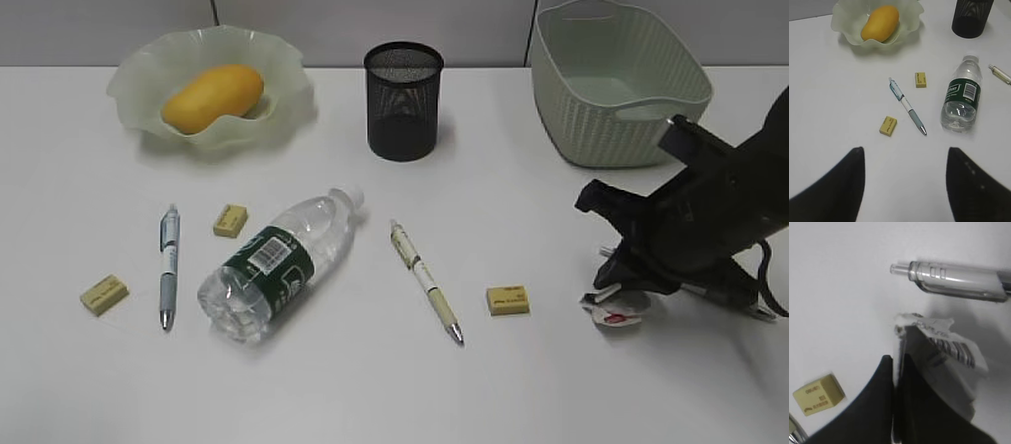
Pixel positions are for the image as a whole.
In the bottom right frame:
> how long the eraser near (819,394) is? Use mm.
About 34 mm
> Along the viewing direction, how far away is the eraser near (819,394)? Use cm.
About 15.9 cm
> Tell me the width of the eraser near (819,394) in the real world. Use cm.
About 2.2 cm
